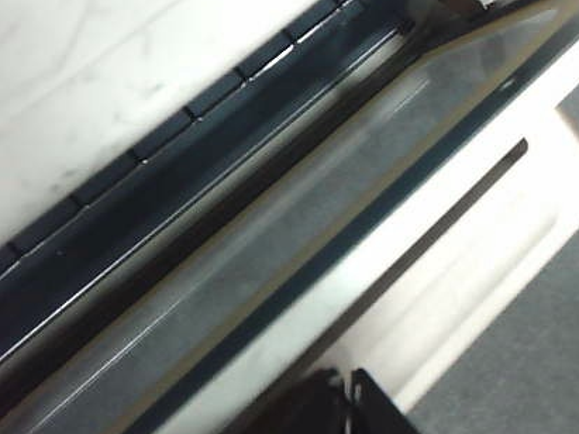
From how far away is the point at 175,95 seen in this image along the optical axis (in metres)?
0.11

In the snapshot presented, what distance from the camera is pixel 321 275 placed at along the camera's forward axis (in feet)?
0.33

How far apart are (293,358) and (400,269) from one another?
0.03m

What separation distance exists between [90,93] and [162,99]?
1.1 centimetres

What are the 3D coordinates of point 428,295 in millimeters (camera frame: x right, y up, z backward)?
(29, -16, -130)

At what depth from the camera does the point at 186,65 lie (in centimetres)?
11.0

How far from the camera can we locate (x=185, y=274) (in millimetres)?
248

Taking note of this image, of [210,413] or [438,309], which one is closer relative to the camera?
[210,413]

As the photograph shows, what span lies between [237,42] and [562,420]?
0.909ft

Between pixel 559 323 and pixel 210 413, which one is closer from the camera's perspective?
pixel 210 413

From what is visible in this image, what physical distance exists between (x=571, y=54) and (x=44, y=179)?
0.285 ft

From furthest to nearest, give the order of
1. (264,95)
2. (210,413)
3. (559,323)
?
1. (559,323)
2. (264,95)
3. (210,413)

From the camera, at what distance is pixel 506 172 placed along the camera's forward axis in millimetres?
129

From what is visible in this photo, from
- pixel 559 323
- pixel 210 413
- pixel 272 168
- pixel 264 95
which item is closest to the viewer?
pixel 210 413

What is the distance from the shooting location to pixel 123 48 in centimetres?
10.9

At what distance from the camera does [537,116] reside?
0.337 ft

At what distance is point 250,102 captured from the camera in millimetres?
236

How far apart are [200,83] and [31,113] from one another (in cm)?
2.7

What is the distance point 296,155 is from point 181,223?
0.06 metres

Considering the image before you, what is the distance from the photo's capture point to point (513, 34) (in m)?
0.19

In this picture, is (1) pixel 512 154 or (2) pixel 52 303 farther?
(2) pixel 52 303

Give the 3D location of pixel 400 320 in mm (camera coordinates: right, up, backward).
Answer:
(23, -21, -129)

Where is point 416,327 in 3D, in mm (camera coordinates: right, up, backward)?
(26, -23, -130)
